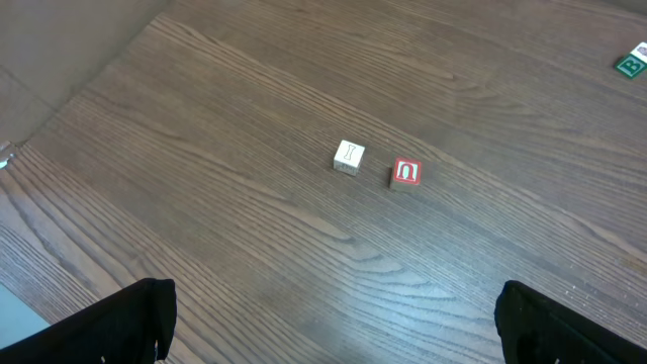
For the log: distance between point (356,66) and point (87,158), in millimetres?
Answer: 396mm
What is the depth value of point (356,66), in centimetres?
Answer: 48.4cm
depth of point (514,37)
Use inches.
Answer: 19.5in
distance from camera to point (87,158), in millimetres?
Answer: 441mm
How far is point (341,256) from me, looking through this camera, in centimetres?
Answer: 38.5cm
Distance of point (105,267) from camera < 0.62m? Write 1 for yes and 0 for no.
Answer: 1
